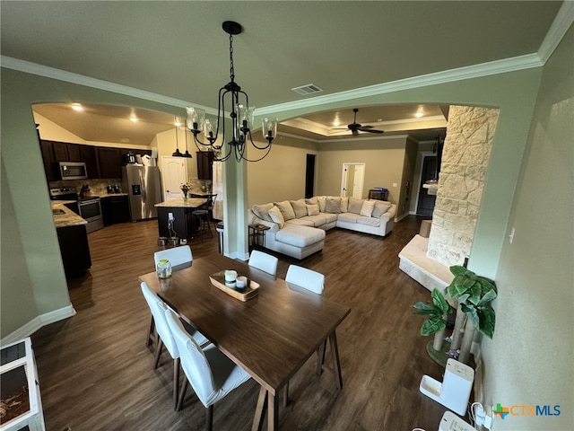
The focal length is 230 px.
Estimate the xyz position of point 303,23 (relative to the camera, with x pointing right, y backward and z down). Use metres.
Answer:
(0.11, -1.52, -1.28)

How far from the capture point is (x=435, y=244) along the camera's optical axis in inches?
143

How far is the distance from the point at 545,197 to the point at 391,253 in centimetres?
374

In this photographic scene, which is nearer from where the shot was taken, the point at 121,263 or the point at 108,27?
the point at 108,27

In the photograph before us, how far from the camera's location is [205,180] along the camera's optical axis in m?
7.83

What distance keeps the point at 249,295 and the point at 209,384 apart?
1.95 ft

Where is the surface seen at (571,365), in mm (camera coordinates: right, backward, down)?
(970, -770, 508)

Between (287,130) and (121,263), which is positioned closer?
(121,263)

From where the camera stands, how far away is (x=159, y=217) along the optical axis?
5285 millimetres

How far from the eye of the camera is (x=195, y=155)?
7758mm

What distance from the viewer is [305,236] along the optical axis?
429 centimetres

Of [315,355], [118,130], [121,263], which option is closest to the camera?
[315,355]

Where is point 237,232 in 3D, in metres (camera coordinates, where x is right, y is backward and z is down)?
(-0.97, -4.42, 0.32)

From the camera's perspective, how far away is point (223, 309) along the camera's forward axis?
1618 millimetres

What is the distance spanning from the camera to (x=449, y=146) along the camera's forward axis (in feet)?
11.3

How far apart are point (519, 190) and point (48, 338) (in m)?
4.54

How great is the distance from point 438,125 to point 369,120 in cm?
166

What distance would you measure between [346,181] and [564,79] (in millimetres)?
7389

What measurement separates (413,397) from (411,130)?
6.38 m

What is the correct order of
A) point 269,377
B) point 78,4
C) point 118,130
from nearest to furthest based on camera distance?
point 269,377 < point 78,4 < point 118,130

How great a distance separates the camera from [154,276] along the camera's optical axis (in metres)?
2.09

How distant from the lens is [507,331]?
57.9 inches

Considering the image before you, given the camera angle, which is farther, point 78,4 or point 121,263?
point 121,263
